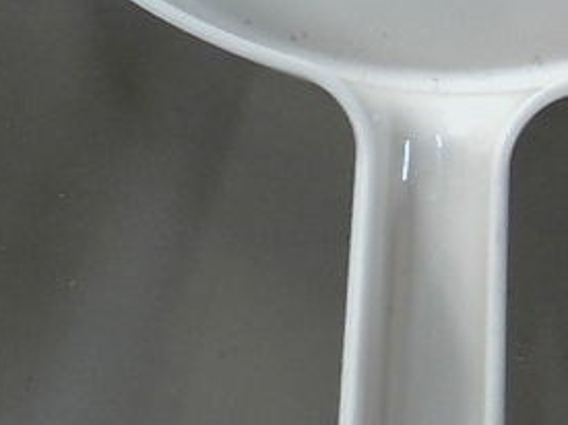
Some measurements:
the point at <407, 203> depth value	0.18 metres
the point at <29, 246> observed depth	0.26 metres
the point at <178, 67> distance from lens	0.26 metres
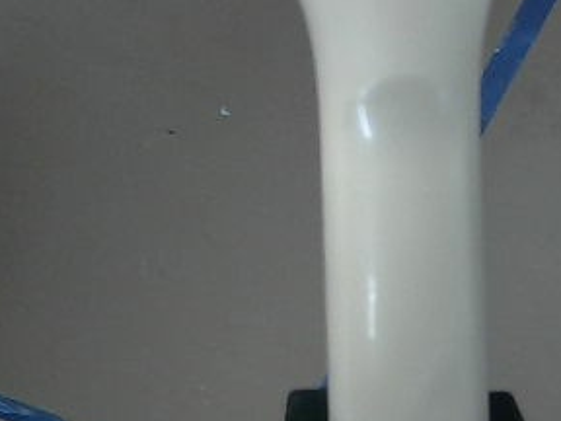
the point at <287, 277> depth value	0.33 metres
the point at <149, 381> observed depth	0.35 metres
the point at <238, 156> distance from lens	0.31 metres
